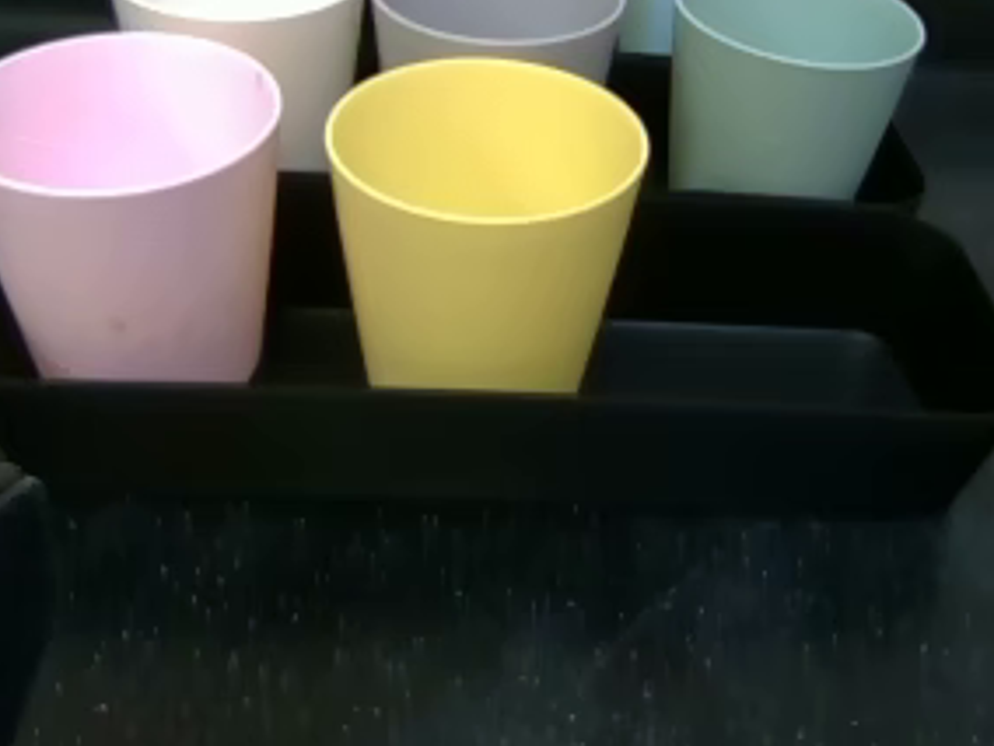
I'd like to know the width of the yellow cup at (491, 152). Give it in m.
Roughly 0.064 m.
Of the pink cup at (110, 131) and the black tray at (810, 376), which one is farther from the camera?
The black tray is farther.
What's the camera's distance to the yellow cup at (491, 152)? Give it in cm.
That's 29.6 cm.
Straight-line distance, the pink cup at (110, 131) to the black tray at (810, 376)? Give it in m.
That's roughly 0.205 m.
